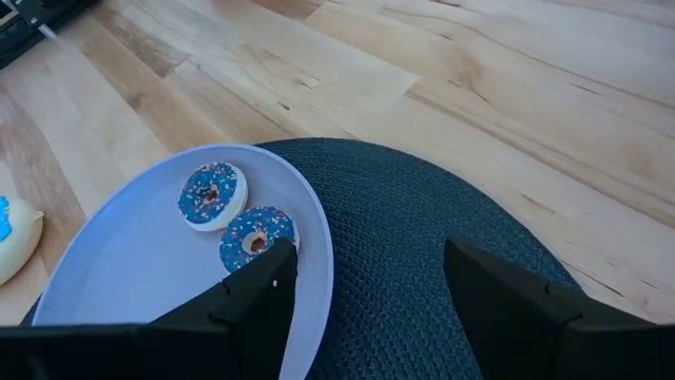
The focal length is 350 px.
Hey, could you tell me where the small donut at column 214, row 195 sits relative to the gripper camera? Give me x, y, z in cm, with the axes defined as x right, y up, z backward.
Answer: (-8.1, -0.3, -22.5)
